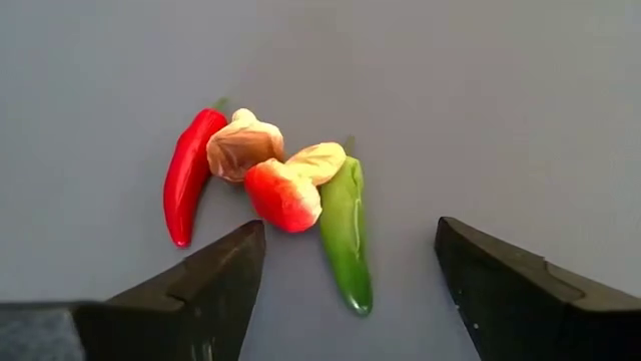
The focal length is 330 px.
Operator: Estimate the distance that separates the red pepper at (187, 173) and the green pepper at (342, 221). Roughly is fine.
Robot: Approx. 57 mm
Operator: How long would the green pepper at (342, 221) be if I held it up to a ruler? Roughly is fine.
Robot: Approx. 43 mm
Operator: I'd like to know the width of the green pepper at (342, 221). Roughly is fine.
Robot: Approx. 14 mm
